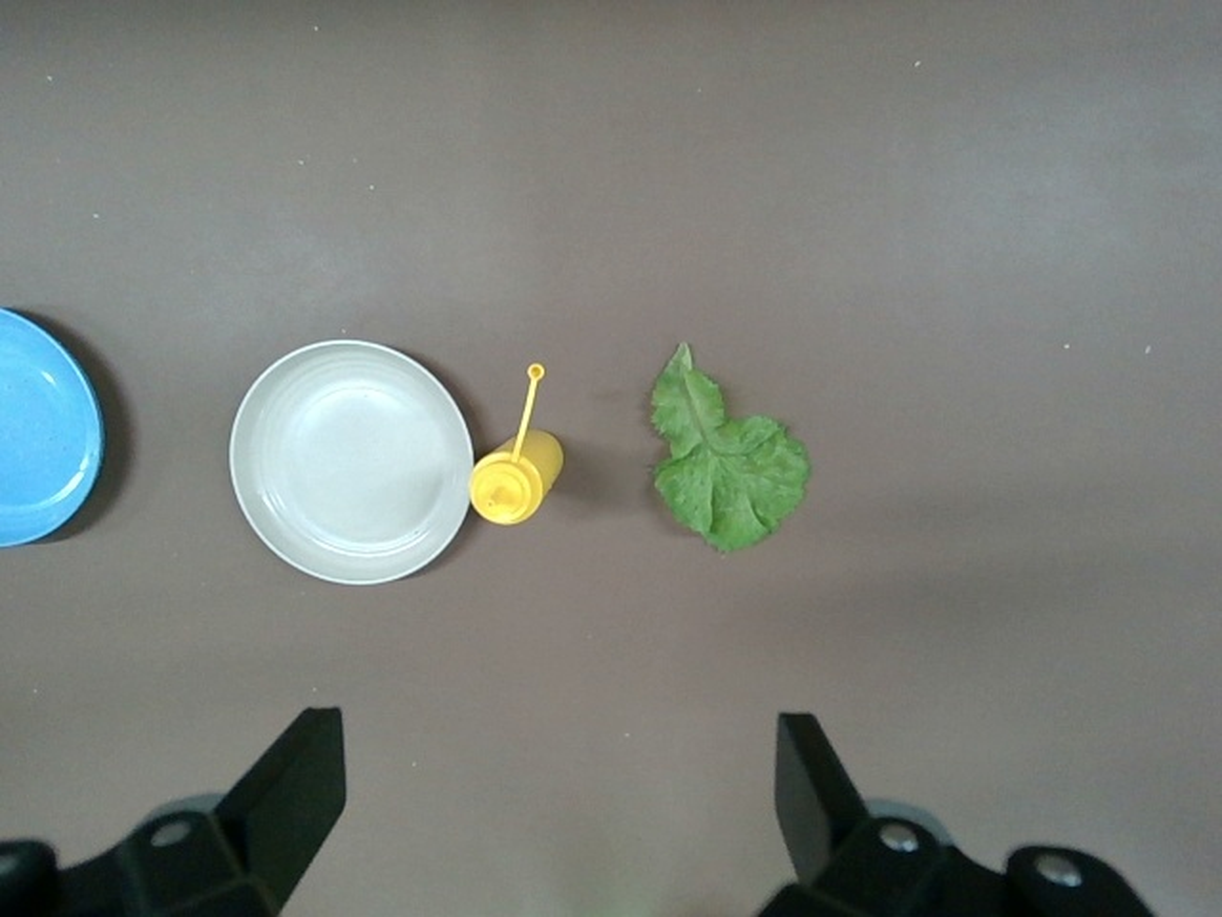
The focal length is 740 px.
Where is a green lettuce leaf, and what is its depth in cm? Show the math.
Location: (732, 478)
Edge pixels: (654, 409), (784, 518)
Size in pixels = √((784 - 654)² + (518 - 409)²) = 170 px
Actual size ≈ 14.1 cm
Distance from the camera = focal length × actual size / size in pixels = 740 × 14.1 / 170 = 61.4 cm
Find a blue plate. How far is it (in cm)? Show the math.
Location: (48, 402)
Edge pixels: (51, 337), (51, 532)
Size in pixels = 532 - 337 = 195 px
Actual size ≈ 16.1 cm
Distance from the camera = focal length × actual size / size in pixels = 740 × 16.1 / 195 = 61.1 cm
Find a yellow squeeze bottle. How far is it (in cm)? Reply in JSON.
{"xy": [516, 476], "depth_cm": 45.8}
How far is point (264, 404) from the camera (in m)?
0.592
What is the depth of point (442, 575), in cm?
63.0
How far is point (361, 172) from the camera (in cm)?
57.9
